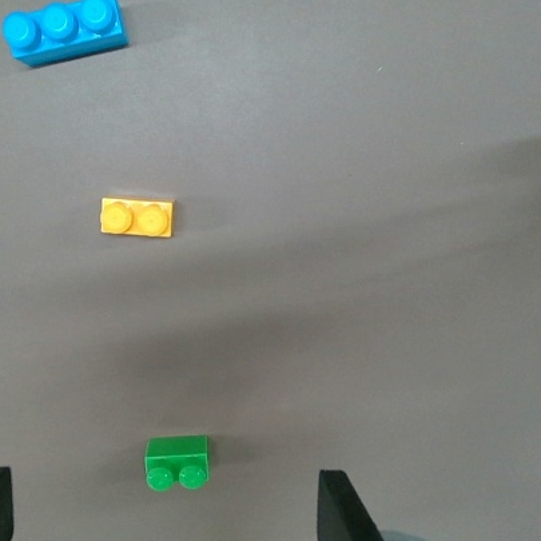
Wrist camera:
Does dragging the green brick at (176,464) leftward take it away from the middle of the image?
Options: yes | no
yes
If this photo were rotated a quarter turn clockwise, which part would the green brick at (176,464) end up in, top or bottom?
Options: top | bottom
top
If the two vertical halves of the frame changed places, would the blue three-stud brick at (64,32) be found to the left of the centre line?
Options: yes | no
no
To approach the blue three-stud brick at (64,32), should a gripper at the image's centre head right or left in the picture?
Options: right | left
left
